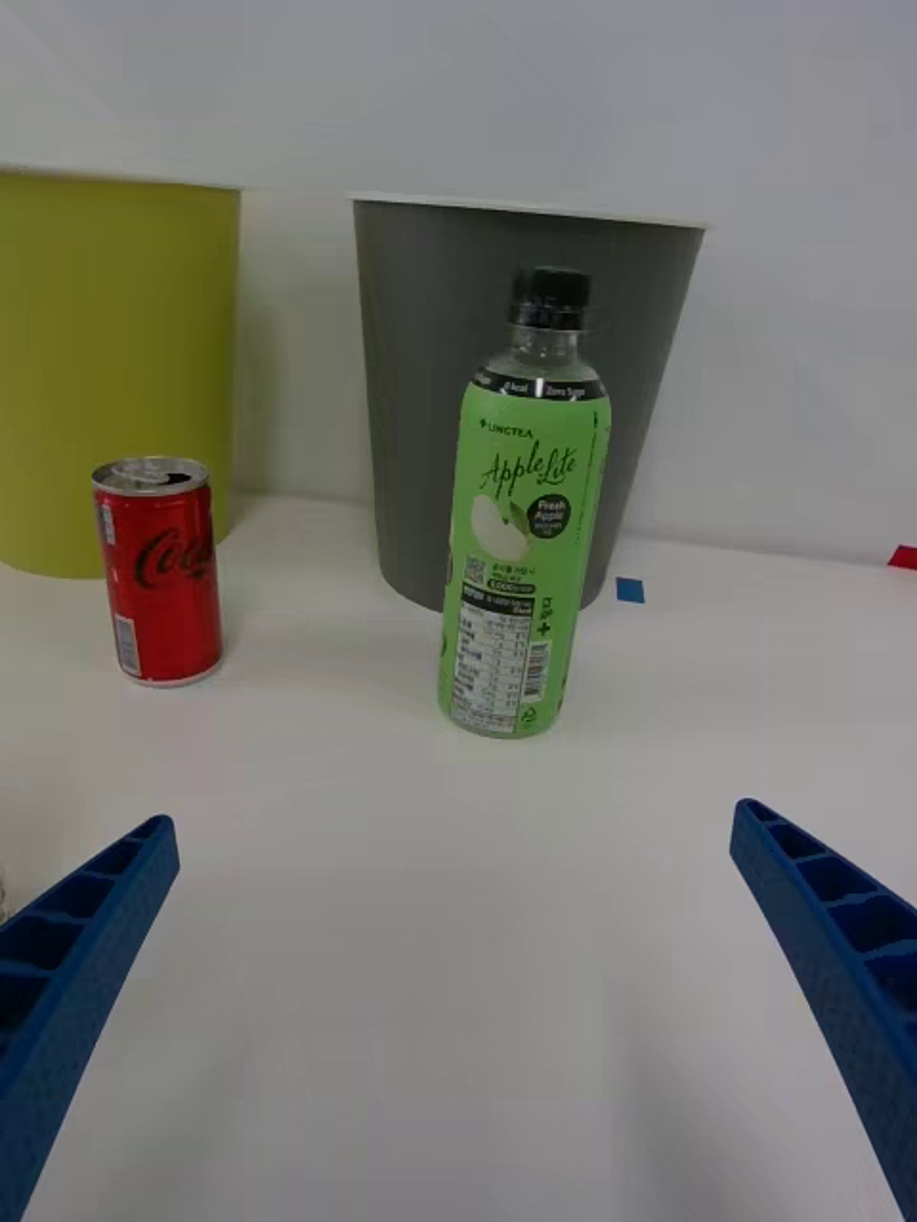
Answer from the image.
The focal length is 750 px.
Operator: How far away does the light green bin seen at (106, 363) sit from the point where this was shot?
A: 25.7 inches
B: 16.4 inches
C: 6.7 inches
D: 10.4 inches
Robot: B: 16.4 inches
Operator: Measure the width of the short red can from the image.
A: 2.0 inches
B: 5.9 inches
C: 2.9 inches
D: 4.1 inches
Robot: A: 2.0 inches
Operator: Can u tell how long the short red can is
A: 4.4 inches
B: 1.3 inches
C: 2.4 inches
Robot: A: 4.4 inches
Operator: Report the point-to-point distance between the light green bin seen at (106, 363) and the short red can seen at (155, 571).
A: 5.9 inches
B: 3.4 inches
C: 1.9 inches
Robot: A: 5.9 inches
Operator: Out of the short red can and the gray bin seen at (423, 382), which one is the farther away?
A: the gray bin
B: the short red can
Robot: A: the gray bin
